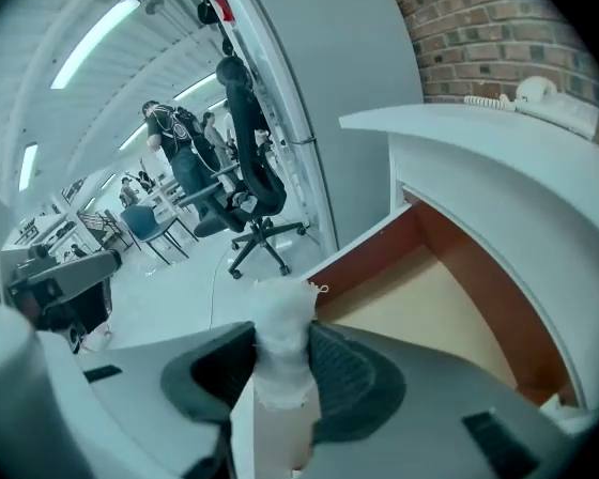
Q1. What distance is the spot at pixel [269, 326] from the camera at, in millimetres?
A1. ~91 mm

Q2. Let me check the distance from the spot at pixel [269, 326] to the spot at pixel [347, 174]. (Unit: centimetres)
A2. ~59.4 cm

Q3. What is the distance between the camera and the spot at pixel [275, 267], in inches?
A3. ~41.7 in

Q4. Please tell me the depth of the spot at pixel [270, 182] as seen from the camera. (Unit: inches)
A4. ~32.7 in

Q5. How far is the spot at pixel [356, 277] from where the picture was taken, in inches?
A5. ~11.6 in

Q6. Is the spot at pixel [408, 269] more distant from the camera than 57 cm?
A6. No

